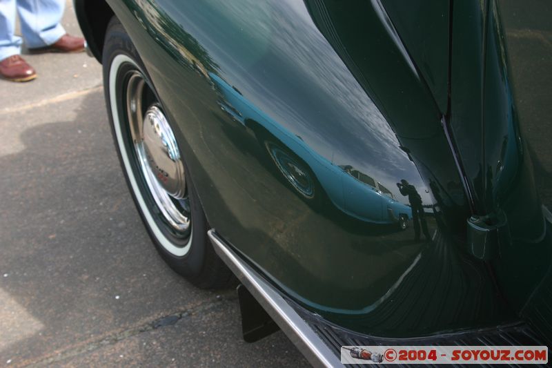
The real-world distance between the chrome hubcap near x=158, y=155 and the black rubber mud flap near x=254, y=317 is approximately 1.6 feet.
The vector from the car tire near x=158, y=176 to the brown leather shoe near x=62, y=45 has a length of 5.6 feet.
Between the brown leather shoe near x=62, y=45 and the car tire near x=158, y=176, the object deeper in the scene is the brown leather shoe.
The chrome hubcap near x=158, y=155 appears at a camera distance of 7.7 feet.
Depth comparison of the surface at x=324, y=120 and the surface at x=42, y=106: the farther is the surface at x=42, y=106.
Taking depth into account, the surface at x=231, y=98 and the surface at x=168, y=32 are 0.8 feet apart.
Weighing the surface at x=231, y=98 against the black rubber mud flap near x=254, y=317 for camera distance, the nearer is the surface at x=231, y=98.
